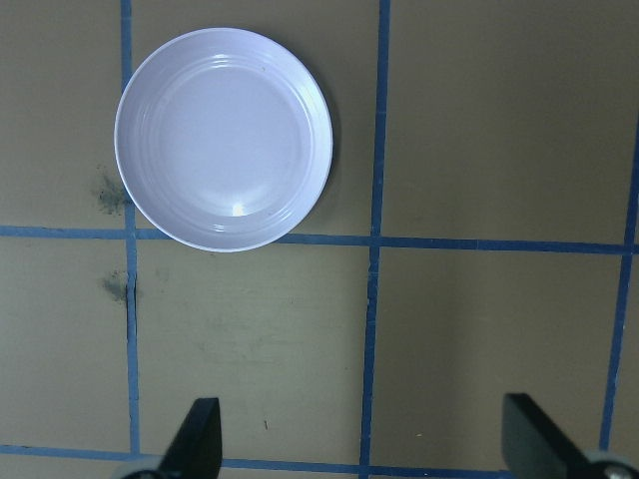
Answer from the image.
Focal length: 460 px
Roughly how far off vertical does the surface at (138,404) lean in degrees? 90 deg
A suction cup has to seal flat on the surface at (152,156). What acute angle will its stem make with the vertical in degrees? 26 deg
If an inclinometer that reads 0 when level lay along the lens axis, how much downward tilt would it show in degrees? 82 deg
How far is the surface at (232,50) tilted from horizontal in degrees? 35 deg
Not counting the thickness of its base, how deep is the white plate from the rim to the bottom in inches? 0.9 inches
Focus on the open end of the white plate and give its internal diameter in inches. 7.4 inches
